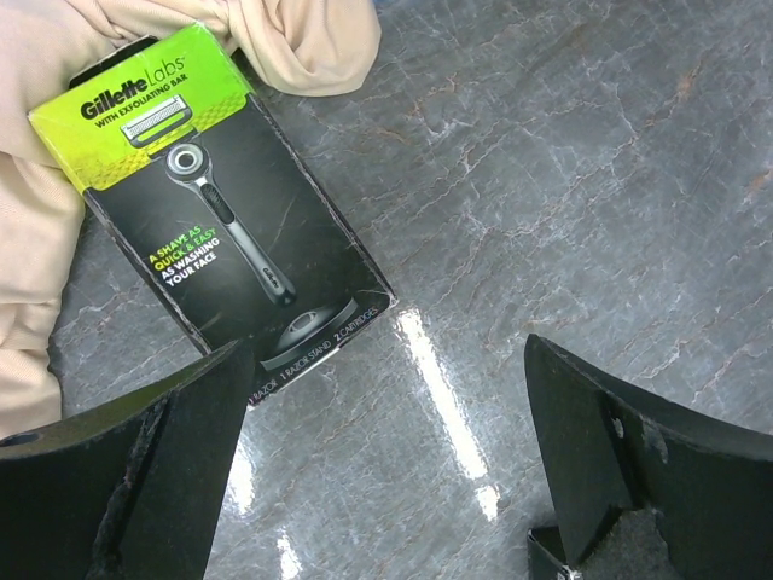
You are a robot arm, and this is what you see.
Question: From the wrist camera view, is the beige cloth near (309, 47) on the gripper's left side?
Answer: yes

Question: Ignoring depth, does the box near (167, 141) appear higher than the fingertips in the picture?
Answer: Yes.

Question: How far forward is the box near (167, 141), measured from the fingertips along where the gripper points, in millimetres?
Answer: Around 131 millimetres forward.

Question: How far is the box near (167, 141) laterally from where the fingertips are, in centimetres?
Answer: Something like 11.3 centimetres to the left.

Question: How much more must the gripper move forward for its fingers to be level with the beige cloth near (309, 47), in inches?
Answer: 7.9 inches.

